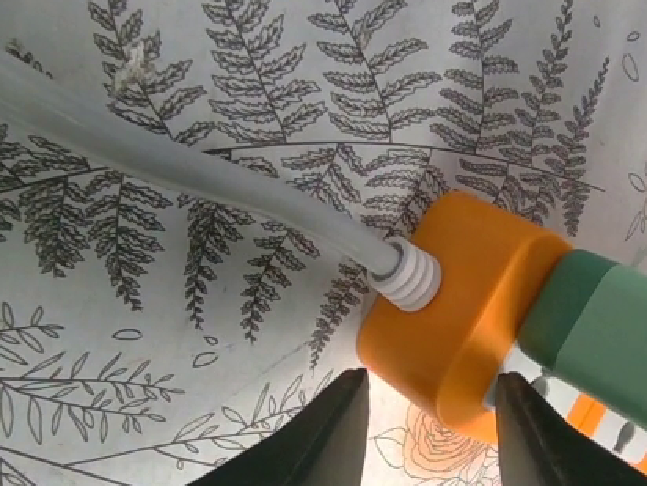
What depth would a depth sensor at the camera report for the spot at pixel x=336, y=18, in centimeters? 13.5
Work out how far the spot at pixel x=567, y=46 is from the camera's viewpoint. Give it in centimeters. 16.5
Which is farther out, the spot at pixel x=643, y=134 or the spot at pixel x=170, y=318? spot at pixel x=643, y=134
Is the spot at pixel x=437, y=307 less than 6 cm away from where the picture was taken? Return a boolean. false
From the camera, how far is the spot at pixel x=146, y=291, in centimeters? 13.4
